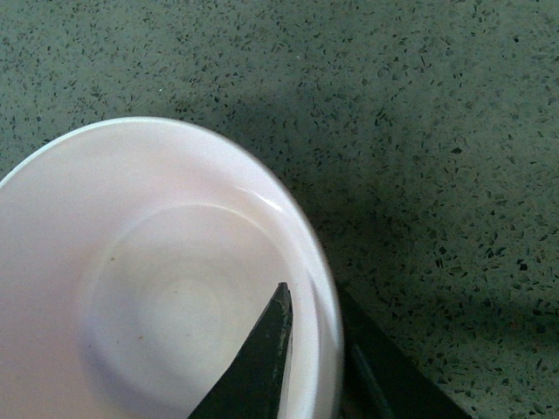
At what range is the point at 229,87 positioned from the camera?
5.86 inches

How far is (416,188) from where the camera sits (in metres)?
0.122

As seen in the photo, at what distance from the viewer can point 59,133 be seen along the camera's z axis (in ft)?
0.540

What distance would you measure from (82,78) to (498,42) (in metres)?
0.183

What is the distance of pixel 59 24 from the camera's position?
18.2 cm

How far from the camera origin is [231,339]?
0.404 ft

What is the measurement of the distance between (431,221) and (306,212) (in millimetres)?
44

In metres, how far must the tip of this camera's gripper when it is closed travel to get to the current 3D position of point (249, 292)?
0.031

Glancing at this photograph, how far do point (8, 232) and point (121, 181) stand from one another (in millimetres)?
40

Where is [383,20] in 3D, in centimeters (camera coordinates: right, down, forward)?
(4.2, -7.8, 14.0)

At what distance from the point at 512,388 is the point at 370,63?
0.122m

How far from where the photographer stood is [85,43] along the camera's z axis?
6.88 inches

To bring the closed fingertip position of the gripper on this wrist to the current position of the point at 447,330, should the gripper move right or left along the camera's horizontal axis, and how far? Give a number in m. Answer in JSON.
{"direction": "right", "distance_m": 0.046}

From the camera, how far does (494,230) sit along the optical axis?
11.3 centimetres

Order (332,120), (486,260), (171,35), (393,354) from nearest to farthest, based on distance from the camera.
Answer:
(393,354) < (486,260) < (332,120) < (171,35)

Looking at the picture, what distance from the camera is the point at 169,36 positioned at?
6.42 inches

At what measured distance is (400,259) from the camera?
11.8cm

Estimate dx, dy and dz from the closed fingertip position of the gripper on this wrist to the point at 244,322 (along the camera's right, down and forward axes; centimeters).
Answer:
(-2.0, 1.6, 2.3)

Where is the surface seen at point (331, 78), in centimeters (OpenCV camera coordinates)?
(2.1, -5.4, 13.9)

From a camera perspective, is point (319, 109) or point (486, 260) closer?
point (486, 260)

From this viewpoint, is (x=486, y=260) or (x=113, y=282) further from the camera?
(x=113, y=282)

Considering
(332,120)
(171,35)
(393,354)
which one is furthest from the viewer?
(171,35)

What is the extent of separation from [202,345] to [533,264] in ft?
0.373

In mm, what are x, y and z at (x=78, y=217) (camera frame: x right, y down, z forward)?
(-75, 2, 128)

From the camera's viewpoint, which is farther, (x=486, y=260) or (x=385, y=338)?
(x=486, y=260)

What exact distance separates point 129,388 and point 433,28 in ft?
0.592

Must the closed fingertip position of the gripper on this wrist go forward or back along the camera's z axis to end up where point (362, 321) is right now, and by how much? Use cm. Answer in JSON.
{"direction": "back", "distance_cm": 2.1}
